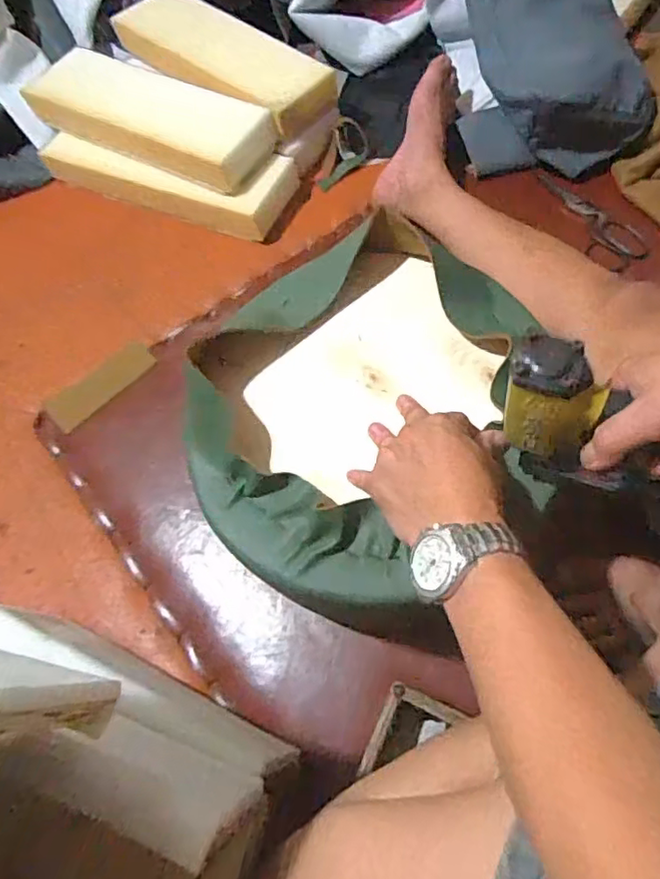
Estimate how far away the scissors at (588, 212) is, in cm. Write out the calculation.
Edge pixels: (539, 171), (639, 262)
Real size parallel to the image plane ~ 19.1 cm
Apparent size = sqrt((639 - 539)**2 + (262 - 171)**2) = 135 px
Focal length ~ 600 px
Distance from the camera = focal length * real size / apparent size = 600 * 19.1 / 135 = 84.9 cm
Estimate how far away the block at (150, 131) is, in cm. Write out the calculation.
Edge pixels: (32, 81), (269, 160)
Real size parallel to the image plane ~ 35.7 cm
Apparent size = sqrt((269 - 32)**2 + (160 - 81)**2) = 250 px
Distance from the camera = focal length * real size / apparent size = 600 * 35.7 / 250 = 85.7 cm
